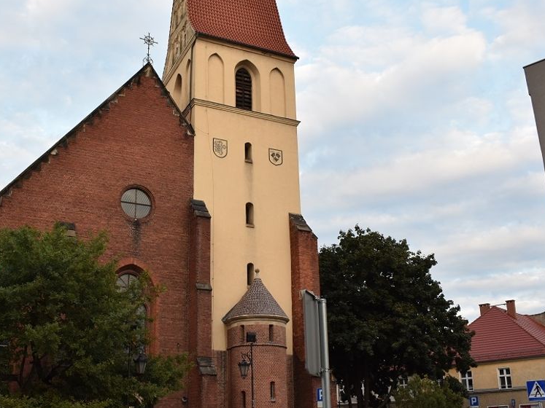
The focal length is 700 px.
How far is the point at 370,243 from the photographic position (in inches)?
1603

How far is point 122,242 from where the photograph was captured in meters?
30.3

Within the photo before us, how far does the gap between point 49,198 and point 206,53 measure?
1218 cm

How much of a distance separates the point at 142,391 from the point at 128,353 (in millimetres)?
1328

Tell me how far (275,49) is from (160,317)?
54.9 feet

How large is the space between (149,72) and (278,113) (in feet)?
24.7

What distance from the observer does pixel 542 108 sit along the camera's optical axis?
25.5 meters

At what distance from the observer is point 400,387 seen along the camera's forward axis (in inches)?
1455

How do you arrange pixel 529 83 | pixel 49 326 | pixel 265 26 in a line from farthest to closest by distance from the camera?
pixel 265 26
pixel 529 83
pixel 49 326

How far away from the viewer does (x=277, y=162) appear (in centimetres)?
3617

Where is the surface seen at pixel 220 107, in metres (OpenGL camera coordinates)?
(-2.65, 4.93, -35.51)

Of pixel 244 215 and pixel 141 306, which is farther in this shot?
pixel 244 215

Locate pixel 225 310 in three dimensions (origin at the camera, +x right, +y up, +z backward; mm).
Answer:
(-2186, -4874, -31944)

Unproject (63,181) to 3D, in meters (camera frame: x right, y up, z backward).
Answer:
(-9.10, 1.00, -29.80)

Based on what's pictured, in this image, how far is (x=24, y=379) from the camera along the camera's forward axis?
22.2 m

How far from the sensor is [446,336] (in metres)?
40.3

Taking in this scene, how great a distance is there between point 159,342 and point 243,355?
3633 mm

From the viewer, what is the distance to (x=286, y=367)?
30.8 m

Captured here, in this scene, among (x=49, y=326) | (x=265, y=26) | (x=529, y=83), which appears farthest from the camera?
(x=265, y=26)

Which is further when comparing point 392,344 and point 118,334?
point 392,344

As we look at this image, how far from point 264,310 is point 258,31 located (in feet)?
55.2

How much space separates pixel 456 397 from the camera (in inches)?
1456

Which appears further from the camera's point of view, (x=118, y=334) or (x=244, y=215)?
(x=244, y=215)
